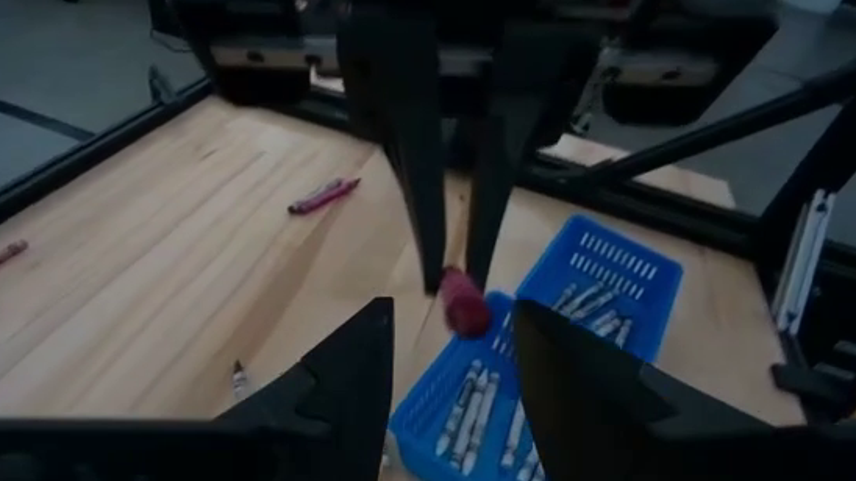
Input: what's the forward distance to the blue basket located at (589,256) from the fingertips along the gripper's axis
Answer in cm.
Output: 37.5cm
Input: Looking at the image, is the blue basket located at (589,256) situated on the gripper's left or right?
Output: Right
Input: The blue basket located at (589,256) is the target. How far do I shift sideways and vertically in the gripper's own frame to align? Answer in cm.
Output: 16.8cm right, 13.9cm down
